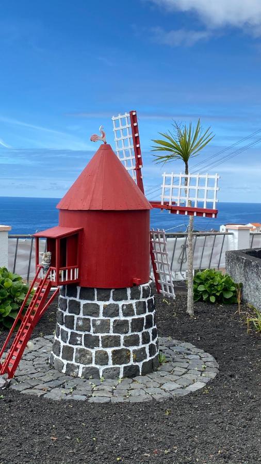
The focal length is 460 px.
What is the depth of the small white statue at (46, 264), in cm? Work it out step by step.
Edges: (46, 251), (44, 276)
True size ≈ 37.2 cm
Apparent size = √((46 - 44)² + (276 - 251)²) = 25 px
Depth = focal length × true size / apparent size = 460 × 37.2 / 25 = 684.5 cm
